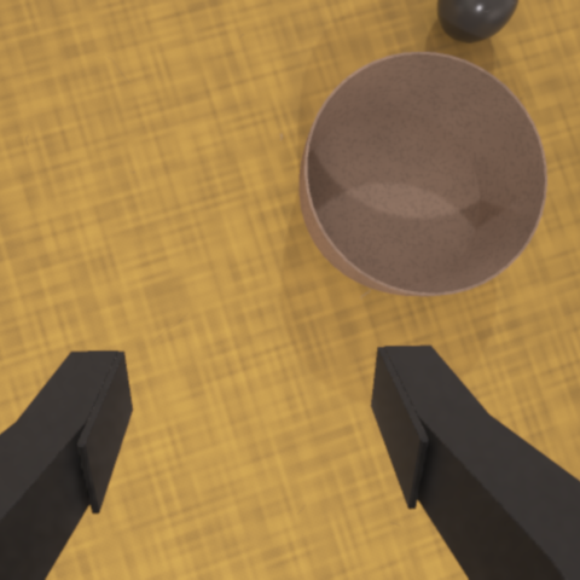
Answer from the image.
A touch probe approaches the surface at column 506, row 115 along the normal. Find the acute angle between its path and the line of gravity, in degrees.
87
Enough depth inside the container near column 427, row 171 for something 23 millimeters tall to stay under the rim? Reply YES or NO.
YES.
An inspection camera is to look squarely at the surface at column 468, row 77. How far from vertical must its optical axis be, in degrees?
88
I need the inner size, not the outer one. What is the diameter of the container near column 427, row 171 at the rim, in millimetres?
119
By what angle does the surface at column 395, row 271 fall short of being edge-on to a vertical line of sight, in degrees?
90
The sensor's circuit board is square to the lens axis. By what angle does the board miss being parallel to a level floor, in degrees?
10
